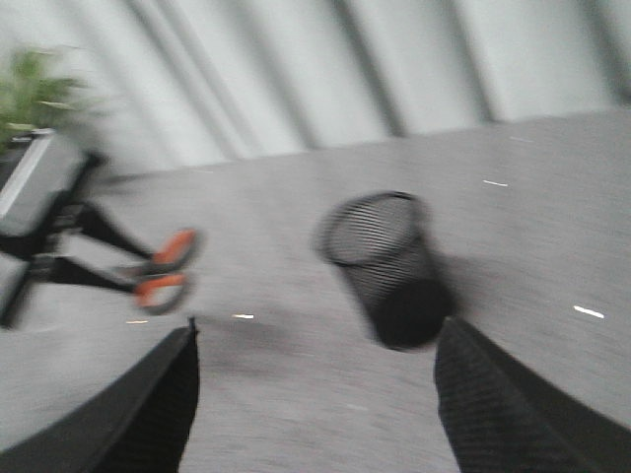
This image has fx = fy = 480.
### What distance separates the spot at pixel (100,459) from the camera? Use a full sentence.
Along the camera's viewing axis, the spot at pixel (100,459) is 6.4 centimeters out.

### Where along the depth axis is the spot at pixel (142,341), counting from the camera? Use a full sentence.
By my estimate, the spot at pixel (142,341) is 54.5 centimeters from the camera.

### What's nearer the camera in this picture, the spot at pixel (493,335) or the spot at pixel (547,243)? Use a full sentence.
Depth-wise, of the spot at pixel (493,335) and the spot at pixel (547,243), the nearer is the spot at pixel (493,335).

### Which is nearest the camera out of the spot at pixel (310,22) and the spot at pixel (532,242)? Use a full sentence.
When the spot at pixel (310,22) and the spot at pixel (532,242) are compared by distance to the camera, the closer is the spot at pixel (532,242).

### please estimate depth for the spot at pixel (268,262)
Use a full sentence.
The spot at pixel (268,262) has a depth from the camera of 57.5 centimeters.

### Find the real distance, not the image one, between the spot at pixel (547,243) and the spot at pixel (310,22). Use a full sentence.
A string stretched from the spot at pixel (547,243) to the spot at pixel (310,22) would measure 43.3 centimeters.

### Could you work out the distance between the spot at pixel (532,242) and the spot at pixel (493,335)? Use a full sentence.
The straight-line distance between the spot at pixel (532,242) and the spot at pixel (493,335) is 10.9 centimeters.

